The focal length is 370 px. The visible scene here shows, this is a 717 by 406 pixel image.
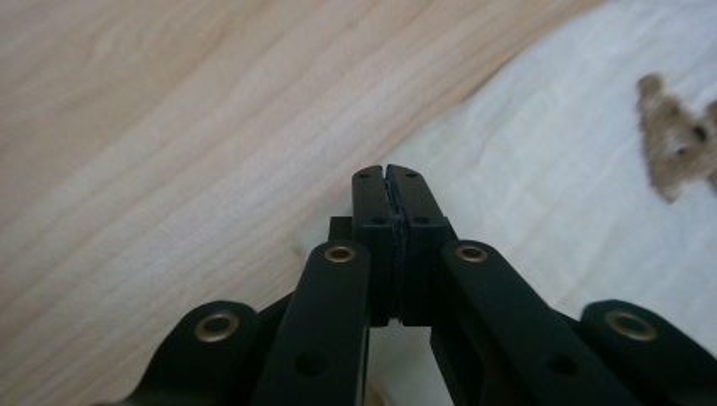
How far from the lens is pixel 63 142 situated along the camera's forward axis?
0.389ft

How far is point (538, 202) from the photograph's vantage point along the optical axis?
11.8 centimetres

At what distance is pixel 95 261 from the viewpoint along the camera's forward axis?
0.349 feet

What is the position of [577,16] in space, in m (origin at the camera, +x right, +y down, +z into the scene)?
(0.088, -0.075, 0.146)

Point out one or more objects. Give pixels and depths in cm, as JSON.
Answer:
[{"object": "cloth", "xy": [548, 170], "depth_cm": 12.2}]

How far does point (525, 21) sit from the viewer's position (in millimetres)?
144

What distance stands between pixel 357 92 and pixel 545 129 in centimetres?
6.7

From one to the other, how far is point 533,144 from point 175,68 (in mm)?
128

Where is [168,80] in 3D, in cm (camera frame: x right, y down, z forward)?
(-6.7, -4.3, 12.8)

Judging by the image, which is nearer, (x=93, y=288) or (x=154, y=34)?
(x=93, y=288)

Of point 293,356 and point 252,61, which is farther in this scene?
point 252,61

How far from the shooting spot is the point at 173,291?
104 mm

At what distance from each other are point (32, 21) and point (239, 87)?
0.271ft

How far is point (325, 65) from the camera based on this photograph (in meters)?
0.13

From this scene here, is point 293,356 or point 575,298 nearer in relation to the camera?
point 293,356

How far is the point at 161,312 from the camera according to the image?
10.2 cm

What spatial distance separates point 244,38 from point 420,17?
0.07m

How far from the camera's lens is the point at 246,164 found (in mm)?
118
